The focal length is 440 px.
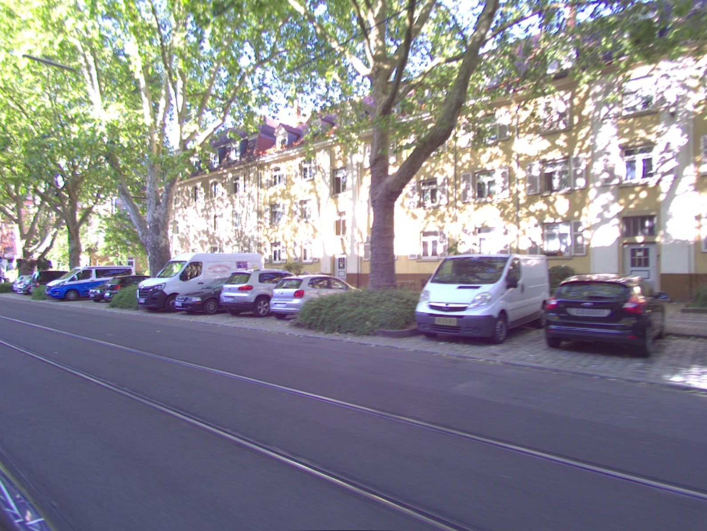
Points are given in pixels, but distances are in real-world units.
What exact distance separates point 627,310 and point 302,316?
874 centimetres

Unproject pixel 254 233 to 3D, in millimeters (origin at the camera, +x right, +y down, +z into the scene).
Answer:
(-8040, -2464, 35457)

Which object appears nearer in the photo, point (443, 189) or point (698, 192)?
point (698, 192)

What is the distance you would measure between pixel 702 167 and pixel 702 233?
2.50m

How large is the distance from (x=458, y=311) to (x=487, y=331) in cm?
68

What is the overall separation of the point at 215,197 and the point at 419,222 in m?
21.8

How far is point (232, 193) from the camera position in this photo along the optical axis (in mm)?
37824

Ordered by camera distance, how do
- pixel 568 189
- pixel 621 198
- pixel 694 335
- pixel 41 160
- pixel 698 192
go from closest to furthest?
1. pixel 694 335
2. pixel 698 192
3. pixel 621 198
4. pixel 568 189
5. pixel 41 160

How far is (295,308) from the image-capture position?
13.7 m

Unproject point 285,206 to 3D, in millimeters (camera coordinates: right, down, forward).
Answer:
(-5179, -4305, 33382)

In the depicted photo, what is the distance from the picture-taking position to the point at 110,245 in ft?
168

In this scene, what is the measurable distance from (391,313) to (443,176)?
15.6 meters

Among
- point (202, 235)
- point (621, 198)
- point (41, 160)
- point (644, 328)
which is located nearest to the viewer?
point (644, 328)

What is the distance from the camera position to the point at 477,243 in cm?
2356

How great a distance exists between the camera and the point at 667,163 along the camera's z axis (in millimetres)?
17852

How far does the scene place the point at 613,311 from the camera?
7.82 meters

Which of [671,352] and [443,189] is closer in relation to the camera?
[671,352]

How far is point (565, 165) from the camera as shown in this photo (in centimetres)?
2108

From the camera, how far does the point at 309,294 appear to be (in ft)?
46.0

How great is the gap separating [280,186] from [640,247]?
78.2ft

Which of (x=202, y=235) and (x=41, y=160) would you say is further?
(x=202, y=235)

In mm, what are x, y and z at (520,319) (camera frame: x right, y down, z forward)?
(3857, 1211, 10221)

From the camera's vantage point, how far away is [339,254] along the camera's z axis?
29637 mm
